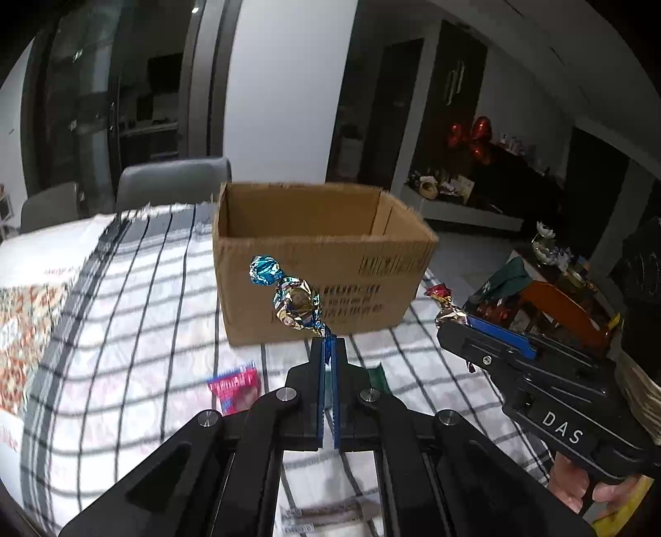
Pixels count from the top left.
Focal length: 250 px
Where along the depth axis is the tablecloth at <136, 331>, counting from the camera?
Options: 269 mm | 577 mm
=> 269 mm
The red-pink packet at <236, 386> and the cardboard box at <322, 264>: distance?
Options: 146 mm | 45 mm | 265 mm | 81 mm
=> 146 mm
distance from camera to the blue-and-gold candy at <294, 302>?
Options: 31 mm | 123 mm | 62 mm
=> 123 mm
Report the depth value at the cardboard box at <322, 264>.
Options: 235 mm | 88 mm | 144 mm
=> 235 mm
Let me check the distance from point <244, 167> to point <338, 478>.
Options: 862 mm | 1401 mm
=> 1401 mm
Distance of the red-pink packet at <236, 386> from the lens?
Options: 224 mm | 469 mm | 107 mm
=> 224 mm
